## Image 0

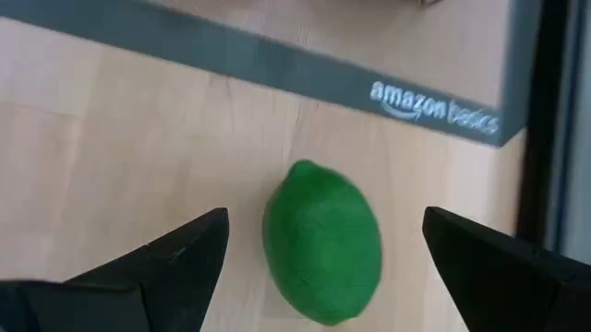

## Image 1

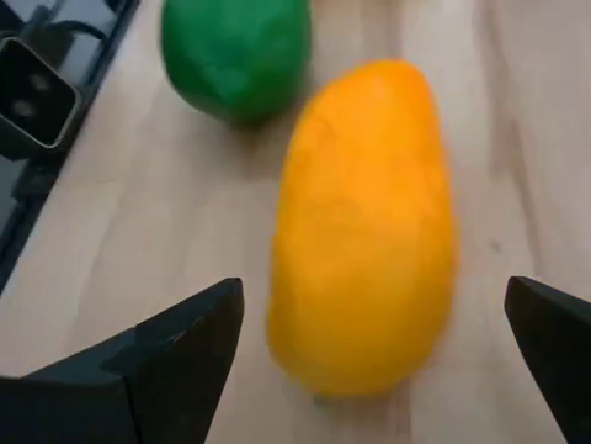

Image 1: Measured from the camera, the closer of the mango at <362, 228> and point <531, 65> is the mango at <362, 228>.
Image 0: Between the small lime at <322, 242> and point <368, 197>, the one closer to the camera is the small lime at <322, 242>.
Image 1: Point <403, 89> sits 123 millimeters from the camera.
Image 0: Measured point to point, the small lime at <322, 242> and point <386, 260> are 73 millimeters apart.
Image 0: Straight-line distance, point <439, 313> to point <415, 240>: 46 millimeters.
